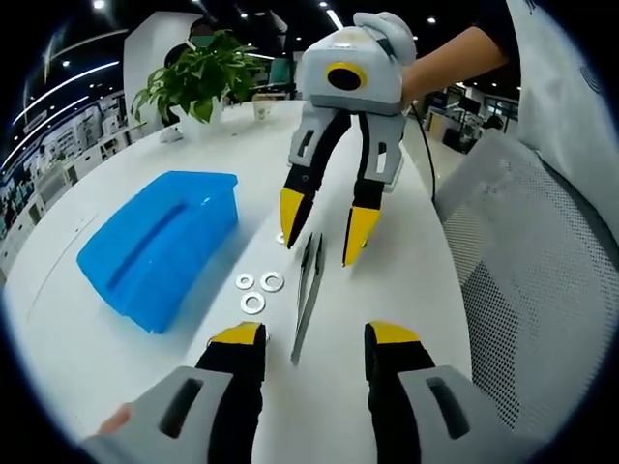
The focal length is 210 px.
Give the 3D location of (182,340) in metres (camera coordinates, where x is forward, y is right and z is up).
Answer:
(0.114, -0.098, -0.081)

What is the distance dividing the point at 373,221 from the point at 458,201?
20.6 centimetres

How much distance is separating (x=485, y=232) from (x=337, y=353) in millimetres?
221

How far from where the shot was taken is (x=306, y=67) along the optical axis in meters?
0.10

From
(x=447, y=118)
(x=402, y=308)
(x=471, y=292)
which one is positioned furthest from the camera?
(x=447, y=118)

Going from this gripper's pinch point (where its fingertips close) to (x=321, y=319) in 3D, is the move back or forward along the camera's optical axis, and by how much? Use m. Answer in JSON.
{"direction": "forward", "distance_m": 0.025}

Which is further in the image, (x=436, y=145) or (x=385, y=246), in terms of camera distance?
(x=436, y=145)

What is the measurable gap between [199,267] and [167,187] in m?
0.14

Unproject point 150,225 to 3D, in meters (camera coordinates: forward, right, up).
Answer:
(0.193, -0.200, 0.009)

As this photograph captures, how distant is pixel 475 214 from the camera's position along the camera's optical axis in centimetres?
21.0

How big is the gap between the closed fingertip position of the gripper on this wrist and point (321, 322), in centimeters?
2.5

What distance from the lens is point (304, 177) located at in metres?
0.16

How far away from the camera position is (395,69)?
9.3cm

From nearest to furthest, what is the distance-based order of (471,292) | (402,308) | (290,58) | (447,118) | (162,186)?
(402,308)
(471,292)
(162,186)
(290,58)
(447,118)

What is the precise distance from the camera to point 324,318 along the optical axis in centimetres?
14.2

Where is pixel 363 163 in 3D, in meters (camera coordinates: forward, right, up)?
(0.150, 0.040, 0.054)

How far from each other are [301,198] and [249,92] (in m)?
0.56

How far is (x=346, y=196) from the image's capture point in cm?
27.2

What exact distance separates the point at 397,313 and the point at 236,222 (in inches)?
7.38

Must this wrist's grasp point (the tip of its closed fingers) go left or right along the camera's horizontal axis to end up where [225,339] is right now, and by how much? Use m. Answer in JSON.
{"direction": "left", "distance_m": 0.046}

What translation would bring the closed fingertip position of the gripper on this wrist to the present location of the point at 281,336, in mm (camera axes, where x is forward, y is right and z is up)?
(13, -25, -14)

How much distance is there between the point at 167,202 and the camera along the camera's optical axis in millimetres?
218

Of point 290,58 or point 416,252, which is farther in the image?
point 290,58

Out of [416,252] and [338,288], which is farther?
[416,252]

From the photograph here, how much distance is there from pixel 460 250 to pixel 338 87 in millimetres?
239

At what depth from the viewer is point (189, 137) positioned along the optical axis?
53.2 centimetres

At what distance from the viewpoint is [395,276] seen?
17.2cm
